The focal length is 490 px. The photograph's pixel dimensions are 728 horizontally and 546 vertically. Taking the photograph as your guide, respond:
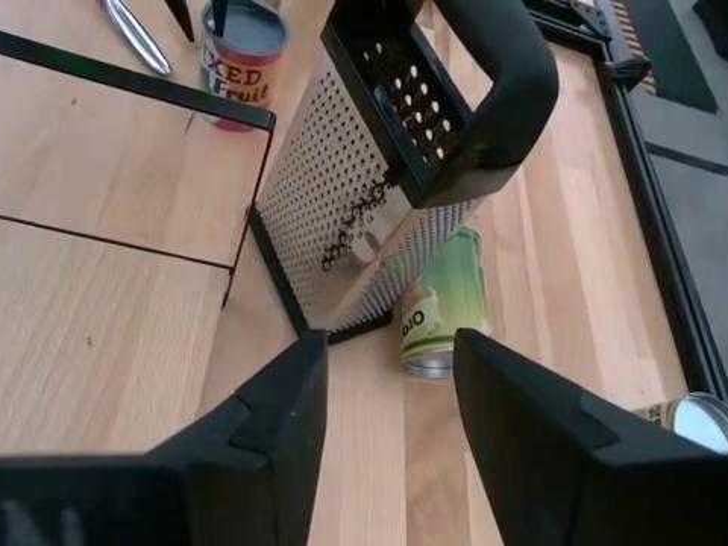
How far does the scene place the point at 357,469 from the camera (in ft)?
1.088

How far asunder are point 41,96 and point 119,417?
0.271 m

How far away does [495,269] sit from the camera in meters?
0.452

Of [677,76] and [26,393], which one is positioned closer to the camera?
[26,393]

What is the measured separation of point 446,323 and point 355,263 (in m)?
0.087

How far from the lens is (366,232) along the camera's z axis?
26.4 cm

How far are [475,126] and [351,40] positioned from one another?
87 millimetres

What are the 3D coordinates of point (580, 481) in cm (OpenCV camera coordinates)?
(2.7, 2.6, 6.1)

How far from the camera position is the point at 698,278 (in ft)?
6.662

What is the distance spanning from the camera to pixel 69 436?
0.246 m

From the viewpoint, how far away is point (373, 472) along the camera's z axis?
335mm

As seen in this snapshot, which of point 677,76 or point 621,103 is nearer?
point 621,103

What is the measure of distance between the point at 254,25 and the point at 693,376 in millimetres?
490

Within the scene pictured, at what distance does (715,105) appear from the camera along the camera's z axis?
274.8 cm

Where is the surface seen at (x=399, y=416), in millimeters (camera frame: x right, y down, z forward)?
(26, 104, 358)

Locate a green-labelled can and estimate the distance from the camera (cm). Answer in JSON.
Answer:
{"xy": [440, 308], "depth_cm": 33.7}

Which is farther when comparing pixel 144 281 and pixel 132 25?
pixel 132 25

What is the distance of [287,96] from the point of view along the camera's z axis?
18.03 inches
